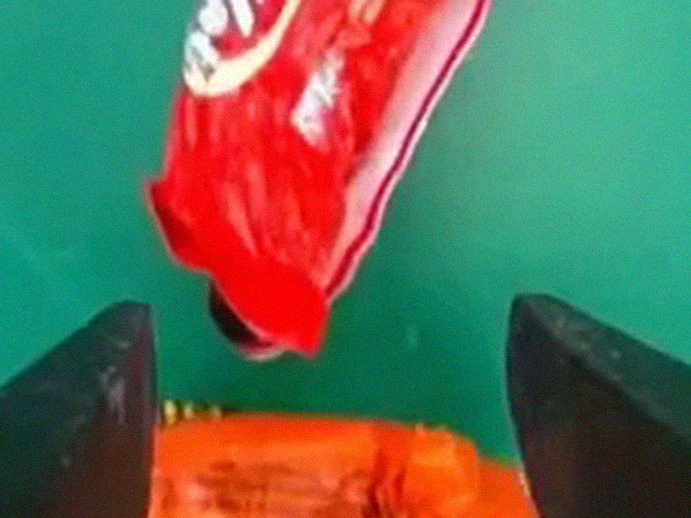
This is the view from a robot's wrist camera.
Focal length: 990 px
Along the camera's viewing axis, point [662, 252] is 6 in out.
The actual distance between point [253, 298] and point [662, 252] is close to 2 in.
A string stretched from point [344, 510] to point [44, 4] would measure 3 in.
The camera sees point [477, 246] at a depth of 6 in.
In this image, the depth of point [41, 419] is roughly 3 in.
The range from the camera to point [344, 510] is 5 in.
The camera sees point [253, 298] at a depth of 5 in.
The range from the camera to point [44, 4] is 5 in.
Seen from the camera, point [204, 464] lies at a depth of 5 in.
